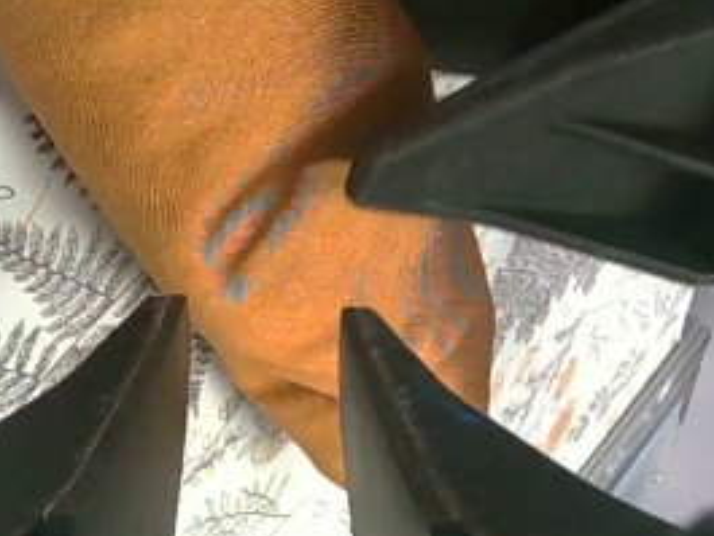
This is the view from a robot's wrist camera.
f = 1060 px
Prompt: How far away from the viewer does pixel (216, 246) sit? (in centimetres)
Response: Pixel (216, 246) sits about 17.8 centimetres away.

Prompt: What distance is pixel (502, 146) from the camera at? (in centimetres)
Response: 18.4 centimetres.

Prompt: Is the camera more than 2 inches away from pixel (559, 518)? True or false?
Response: True

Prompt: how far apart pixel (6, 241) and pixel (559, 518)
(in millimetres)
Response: approx 126 millimetres

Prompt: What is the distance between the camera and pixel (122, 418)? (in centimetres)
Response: It's about 9.8 centimetres away.

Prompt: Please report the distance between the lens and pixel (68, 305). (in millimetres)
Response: Close to 197 millimetres.

